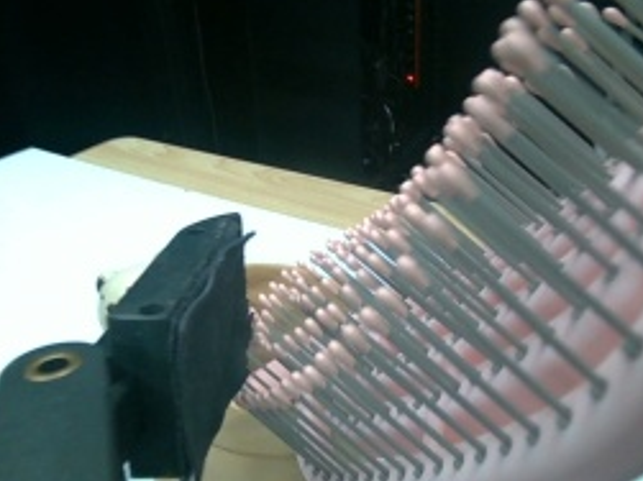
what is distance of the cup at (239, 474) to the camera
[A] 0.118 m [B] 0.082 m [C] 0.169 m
[C] 0.169 m
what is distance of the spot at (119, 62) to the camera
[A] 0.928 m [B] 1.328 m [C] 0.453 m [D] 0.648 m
[B] 1.328 m
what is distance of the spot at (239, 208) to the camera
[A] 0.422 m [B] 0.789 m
[A] 0.422 m
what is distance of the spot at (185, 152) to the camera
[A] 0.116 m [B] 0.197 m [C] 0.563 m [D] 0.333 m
[C] 0.563 m
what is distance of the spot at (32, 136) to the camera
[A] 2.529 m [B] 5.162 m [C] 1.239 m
[C] 1.239 m
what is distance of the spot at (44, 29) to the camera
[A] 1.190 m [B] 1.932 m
[A] 1.190 m
